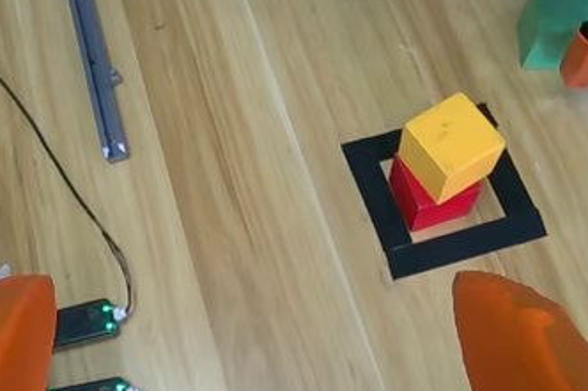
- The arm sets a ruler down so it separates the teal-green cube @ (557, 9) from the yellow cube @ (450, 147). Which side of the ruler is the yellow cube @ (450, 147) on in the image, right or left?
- left
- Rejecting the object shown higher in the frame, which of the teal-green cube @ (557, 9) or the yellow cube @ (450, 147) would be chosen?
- the yellow cube
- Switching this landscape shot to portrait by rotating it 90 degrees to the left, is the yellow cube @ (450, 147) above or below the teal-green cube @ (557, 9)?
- below
